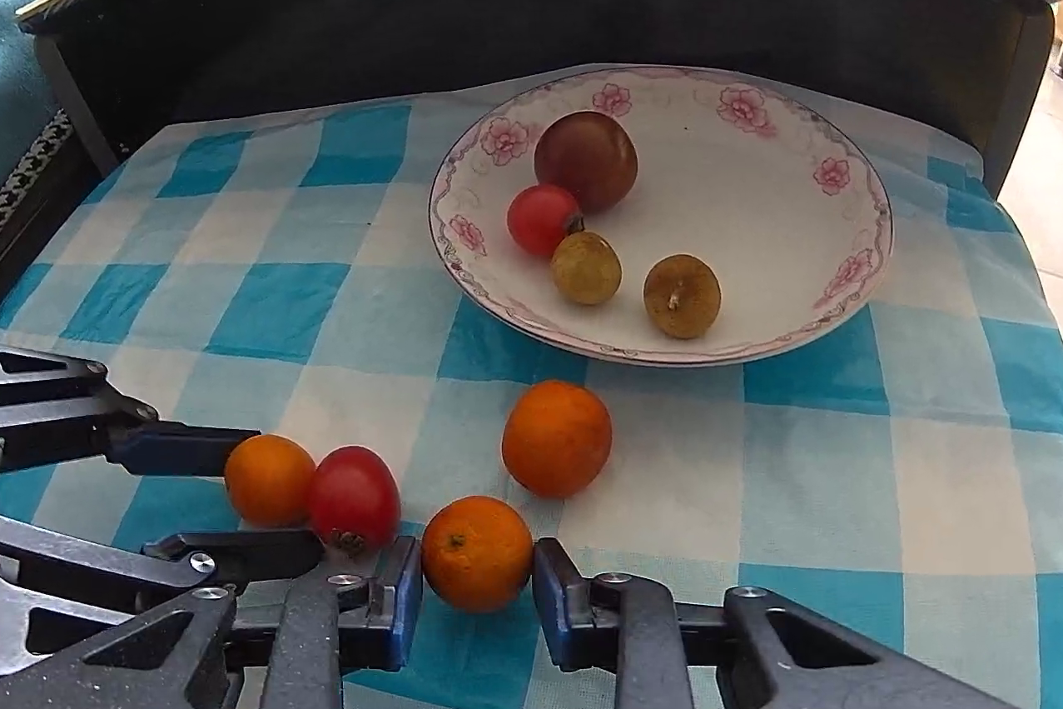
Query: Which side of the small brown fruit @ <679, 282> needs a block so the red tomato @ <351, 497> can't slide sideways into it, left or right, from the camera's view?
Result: left
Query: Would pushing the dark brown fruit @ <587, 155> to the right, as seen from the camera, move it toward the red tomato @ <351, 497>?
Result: no
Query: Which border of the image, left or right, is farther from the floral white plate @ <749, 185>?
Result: left
